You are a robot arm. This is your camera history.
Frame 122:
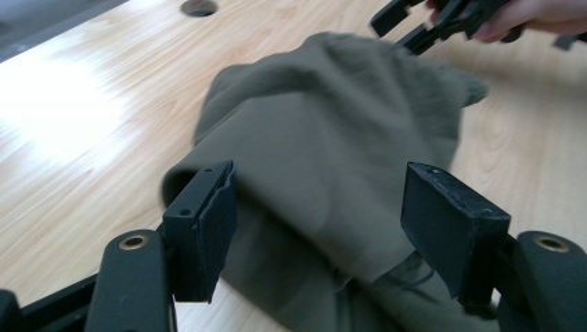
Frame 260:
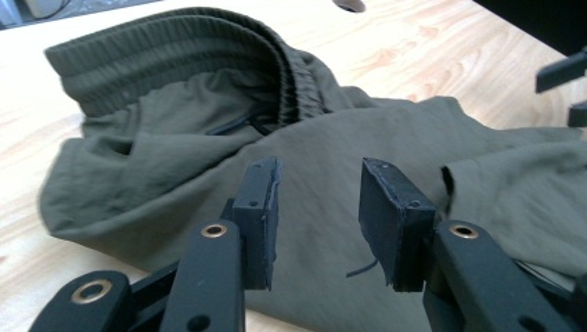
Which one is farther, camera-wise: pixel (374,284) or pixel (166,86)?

Pixel (166,86) is the more distant one.

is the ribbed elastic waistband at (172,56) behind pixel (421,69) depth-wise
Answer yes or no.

No.

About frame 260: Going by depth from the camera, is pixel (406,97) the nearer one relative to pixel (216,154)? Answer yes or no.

No.

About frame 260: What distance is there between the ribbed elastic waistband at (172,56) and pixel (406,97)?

Straight line: 0.232 m.

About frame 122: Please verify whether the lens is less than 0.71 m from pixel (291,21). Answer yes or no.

Yes.

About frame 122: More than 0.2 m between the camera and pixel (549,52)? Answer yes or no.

Yes.

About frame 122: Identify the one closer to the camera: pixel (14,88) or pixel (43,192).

Going with pixel (43,192).

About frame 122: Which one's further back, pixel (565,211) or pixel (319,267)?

Pixel (565,211), it's more distant.

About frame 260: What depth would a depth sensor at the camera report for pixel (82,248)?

It's 0.168 m away.

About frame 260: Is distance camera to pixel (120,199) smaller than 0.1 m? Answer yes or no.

No.

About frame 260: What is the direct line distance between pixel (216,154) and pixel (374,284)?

approx 0.128 m

